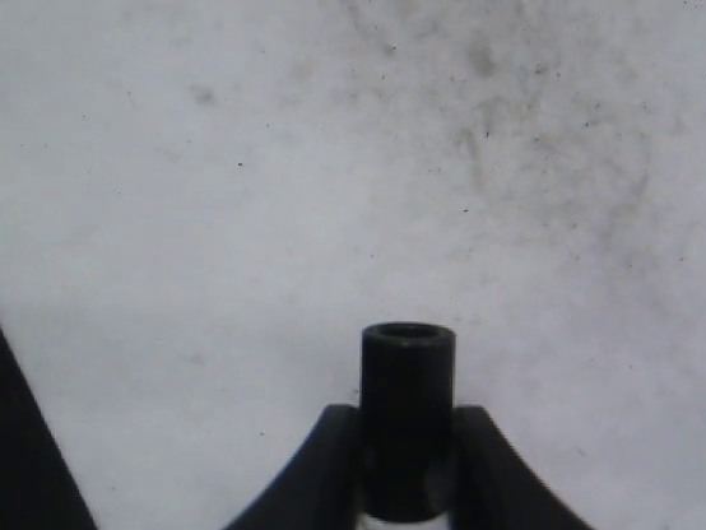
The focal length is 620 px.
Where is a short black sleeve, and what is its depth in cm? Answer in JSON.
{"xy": [408, 384], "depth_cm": 11.1}
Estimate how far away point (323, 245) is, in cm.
29.7
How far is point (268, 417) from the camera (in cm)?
29.4
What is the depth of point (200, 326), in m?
0.289
